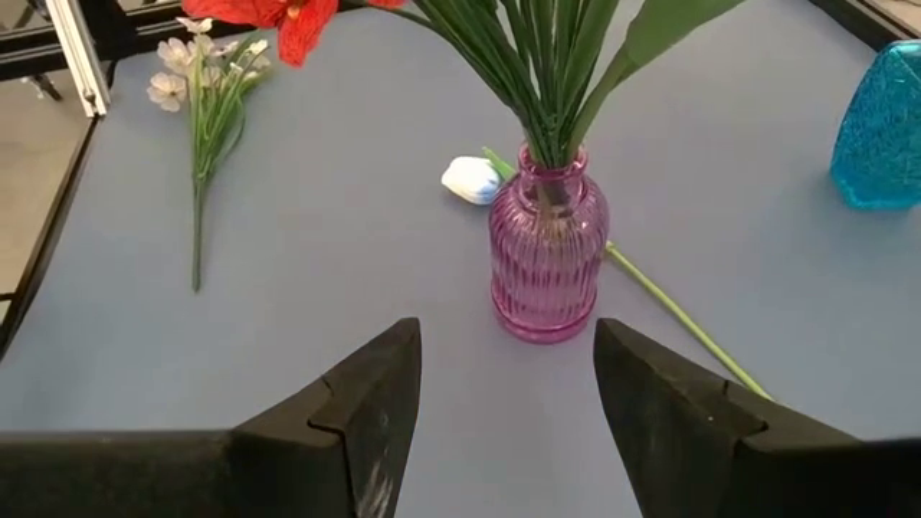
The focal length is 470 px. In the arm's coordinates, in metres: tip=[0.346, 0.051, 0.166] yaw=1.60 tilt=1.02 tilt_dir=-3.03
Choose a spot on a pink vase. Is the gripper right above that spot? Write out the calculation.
Pink vase: at (547, 259)
Going straight down, the gripper lands at: (531, 492)
Offset right in the picture ≈ 0.017 m
Offset up in the picture ≈ 0.086 m
Picture right, in the arm's axes = (cos(yaw), sin(yaw)) = (cos(1.60), sin(1.60)) = (-0.029, 1.000)
Picture up, in the arm's axes = (-sin(yaw), cos(yaw)) = (-1.000, -0.029)
Move = offset right * picture right + offset up * picture up = 0.017 * (-0.029, 1.000) + 0.086 * (-1.000, -0.029) = (-0.086, 0.015) m
New position = tip + move = (0.346, 0.051) + (-0.086, 0.015) = (0.260, 0.066) m
Distance to move = sqrt((-0.086)^2 + 0.015^2) = 0.087 m
Lined up (within 0.02 m)? 0.087 >= 0.02, so no
